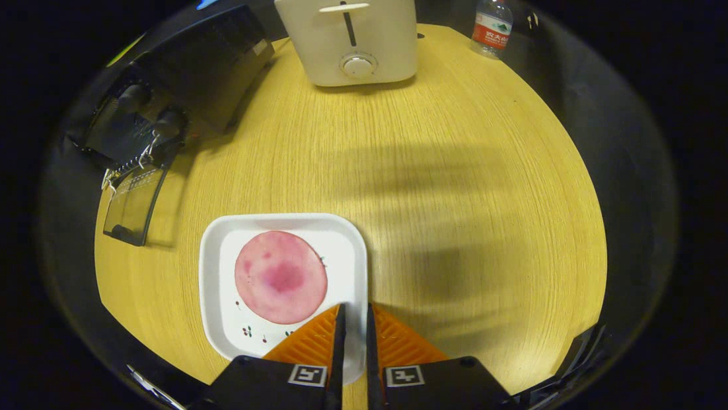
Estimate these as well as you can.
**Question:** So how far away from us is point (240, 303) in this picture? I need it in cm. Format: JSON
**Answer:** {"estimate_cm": 13.8}

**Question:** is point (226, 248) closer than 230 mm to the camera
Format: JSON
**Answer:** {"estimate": true}

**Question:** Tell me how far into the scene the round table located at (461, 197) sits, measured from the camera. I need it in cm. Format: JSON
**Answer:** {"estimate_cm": 15.4}

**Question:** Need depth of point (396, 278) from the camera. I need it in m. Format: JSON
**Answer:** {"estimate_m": 0.136}

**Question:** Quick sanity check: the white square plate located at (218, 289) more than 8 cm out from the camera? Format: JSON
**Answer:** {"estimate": true}

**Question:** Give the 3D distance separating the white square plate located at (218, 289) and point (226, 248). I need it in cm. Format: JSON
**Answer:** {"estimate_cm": 4.6}

